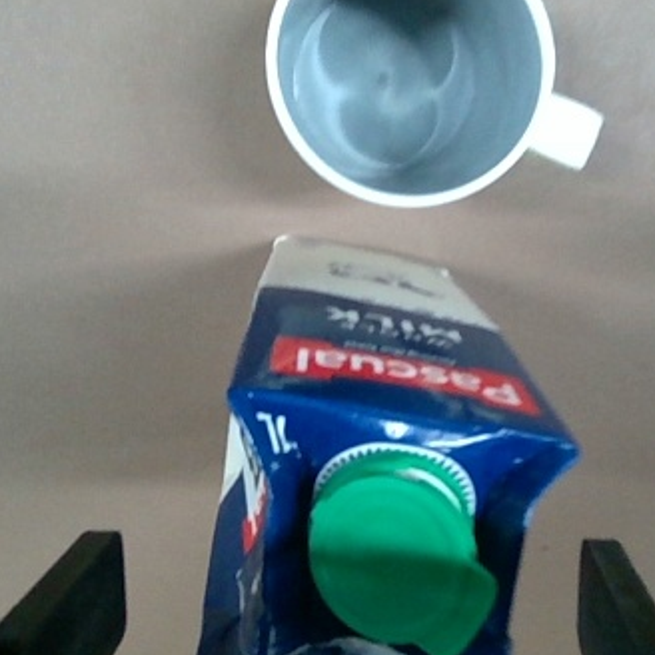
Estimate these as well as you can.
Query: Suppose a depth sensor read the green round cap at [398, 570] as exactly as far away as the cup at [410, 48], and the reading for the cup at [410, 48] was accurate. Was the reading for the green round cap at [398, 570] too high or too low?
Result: too high
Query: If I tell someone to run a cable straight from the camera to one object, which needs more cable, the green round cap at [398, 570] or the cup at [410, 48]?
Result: the cup
